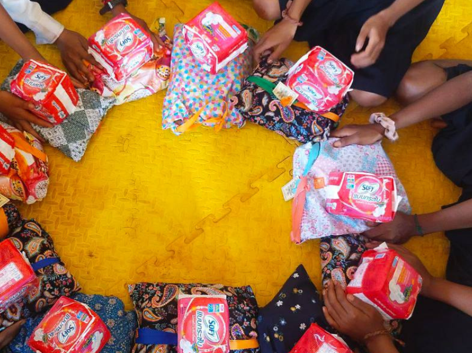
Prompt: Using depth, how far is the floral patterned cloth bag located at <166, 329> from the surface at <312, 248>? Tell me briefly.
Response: Somewhere around 0.384 m.

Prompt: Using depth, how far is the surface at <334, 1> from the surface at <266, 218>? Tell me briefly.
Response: Somewhere around 0.515 m.

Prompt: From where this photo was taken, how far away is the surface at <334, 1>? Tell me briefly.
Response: Maybe 1.201 m.

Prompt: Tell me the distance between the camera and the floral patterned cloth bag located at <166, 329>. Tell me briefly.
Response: Approximately 1.029 m.

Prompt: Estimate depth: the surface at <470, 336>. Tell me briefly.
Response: 0.998 m, roughly.

